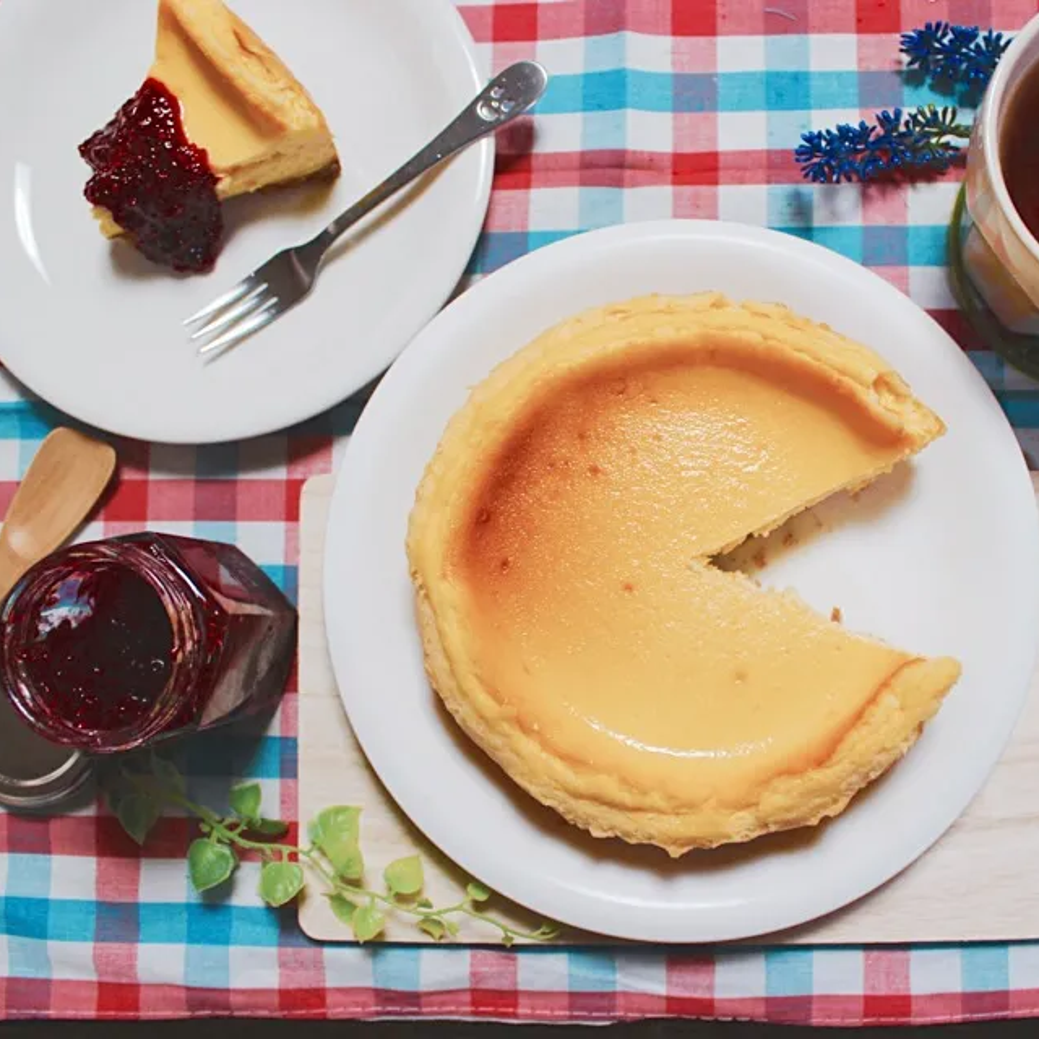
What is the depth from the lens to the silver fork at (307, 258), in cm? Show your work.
Opposite edges: (196, 348), (545, 73)
Real span across the line of sight: about 13.3 cm
Span in pixels = sqrt((545 - 196)^2 + (348 - 73)^2) = 444 px
Focal length: about 2370 px
Distance = focal length * real span / span in pixels = 2370 * 13.3 / 444 = 71.0 cm
